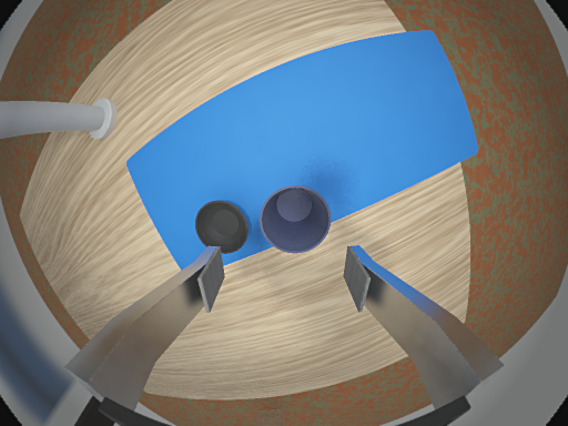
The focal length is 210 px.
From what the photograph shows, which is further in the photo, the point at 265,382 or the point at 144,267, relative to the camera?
the point at 265,382

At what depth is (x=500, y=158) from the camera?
2.842 feet

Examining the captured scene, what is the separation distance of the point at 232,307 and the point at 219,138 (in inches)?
13.39

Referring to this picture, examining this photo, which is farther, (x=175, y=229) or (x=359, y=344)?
(x=359, y=344)

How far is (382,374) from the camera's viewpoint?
56.98 inches

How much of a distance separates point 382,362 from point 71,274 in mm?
1055

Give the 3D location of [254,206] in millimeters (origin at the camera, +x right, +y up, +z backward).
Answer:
(-49, 10, -346)

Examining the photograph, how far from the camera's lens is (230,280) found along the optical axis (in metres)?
0.390

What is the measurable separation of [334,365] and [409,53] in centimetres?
75.4

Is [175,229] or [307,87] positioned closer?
[307,87]

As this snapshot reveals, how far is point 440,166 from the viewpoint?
313 millimetres

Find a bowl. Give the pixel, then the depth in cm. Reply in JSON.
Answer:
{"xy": [222, 226], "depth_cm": 35.4}

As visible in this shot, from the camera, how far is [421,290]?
0.390 m

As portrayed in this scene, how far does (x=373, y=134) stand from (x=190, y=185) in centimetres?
32.2

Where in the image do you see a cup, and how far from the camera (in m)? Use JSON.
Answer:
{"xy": [295, 219], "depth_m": 0.346}

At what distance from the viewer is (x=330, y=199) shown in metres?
0.339

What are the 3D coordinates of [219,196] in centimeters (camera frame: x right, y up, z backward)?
(-11.0, 2.7, -34.3)

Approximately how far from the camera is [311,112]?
30.1cm

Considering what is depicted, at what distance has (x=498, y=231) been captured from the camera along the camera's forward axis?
101.4 centimetres
